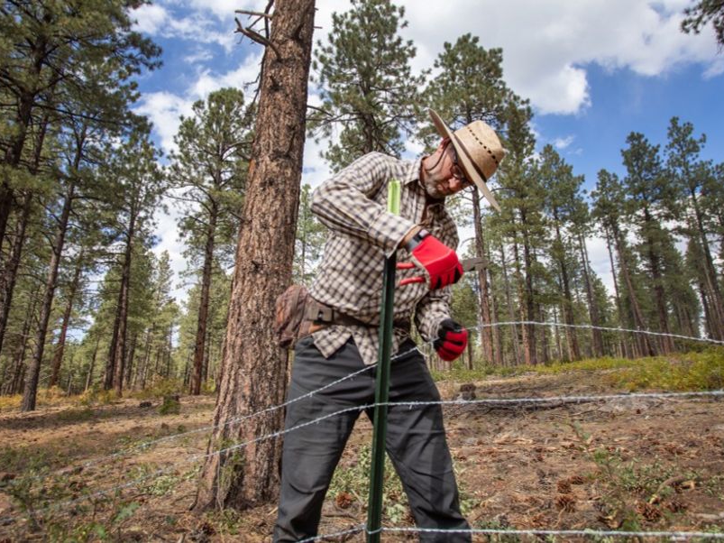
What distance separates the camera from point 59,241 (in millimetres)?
13462

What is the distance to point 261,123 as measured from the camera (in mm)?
3768

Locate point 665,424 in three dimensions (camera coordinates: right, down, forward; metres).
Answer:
(3.42, 1.72, 4.41)

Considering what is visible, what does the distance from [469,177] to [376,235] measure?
636 mm

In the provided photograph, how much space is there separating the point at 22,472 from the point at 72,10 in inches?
366

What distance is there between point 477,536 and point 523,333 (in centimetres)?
1639

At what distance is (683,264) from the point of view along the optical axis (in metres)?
41.7

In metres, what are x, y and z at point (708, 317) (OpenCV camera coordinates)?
(31.96, 4.18, 35.96)

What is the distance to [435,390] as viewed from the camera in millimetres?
2008

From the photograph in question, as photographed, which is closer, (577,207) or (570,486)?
(570,486)

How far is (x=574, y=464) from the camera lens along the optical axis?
365 cm

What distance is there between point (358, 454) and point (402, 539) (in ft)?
6.82

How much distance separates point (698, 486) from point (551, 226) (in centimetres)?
2160

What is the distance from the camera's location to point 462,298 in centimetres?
3559

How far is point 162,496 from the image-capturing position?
3.69m

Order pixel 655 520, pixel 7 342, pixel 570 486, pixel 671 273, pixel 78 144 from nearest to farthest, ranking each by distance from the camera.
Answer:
pixel 655 520 → pixel 570 486 → pixel 78 144 → pixel 7 342 → pixel 671 273

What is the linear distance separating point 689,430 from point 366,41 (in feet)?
42.1

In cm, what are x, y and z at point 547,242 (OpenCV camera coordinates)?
(967, -153, 2052)

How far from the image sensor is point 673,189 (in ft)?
84.3

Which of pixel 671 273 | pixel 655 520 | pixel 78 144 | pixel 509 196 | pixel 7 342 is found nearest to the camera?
pixel 655 520

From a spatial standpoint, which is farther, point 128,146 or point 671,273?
point 671,273

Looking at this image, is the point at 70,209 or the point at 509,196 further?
the point at 509,196

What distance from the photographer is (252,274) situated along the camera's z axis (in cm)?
345
